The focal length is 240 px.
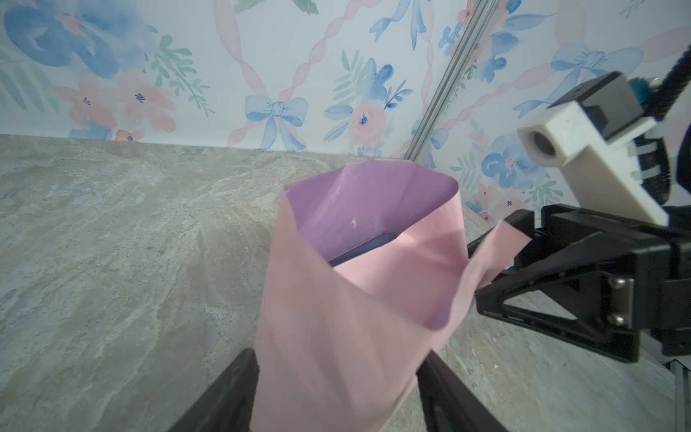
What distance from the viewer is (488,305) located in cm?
16.0

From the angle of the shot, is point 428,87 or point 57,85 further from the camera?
point 428,87

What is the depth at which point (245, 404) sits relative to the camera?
8.2cm

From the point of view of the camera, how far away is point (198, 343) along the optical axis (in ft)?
0.73

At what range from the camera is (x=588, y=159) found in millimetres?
149

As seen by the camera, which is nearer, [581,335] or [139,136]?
[581,335]

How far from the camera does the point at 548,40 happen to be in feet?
1.86

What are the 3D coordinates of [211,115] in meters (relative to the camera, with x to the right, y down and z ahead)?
(-0.253, -0.196, 0.477)

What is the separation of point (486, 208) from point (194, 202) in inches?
28.80

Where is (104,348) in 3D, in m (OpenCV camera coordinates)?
(-0.193, 0.097, 0.199)

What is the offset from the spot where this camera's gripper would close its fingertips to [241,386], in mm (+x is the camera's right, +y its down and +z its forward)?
(-31, -1, -16)

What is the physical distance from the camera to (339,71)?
0.57m

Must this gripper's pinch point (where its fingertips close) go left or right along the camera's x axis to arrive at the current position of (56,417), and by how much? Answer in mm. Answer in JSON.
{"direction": "left", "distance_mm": 191}

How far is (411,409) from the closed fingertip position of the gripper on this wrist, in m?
0.20

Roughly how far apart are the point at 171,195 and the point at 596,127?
0.44m

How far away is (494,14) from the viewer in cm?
64.6

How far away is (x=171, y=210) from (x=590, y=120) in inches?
16.57

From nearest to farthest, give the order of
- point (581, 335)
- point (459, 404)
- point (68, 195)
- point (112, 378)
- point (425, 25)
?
point (459, 404), point (581, 335), point (112, 378), point (68, 195), point (425, 25)

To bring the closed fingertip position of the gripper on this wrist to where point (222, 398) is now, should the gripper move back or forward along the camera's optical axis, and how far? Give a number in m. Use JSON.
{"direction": "back", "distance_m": 0.026}

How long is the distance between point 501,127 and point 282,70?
1.910 feet

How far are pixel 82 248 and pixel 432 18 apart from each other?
31.25 inches

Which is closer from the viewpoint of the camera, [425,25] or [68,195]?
[68,195]

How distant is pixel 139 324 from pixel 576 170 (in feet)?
1.20

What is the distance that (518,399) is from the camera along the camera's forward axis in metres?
0.29

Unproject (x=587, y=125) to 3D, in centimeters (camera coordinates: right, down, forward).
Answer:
(14.4, -5.2, 14.2)

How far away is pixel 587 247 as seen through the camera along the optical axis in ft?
0.46

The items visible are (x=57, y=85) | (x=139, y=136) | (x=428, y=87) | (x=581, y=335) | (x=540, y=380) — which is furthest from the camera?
(x=428, y=87)
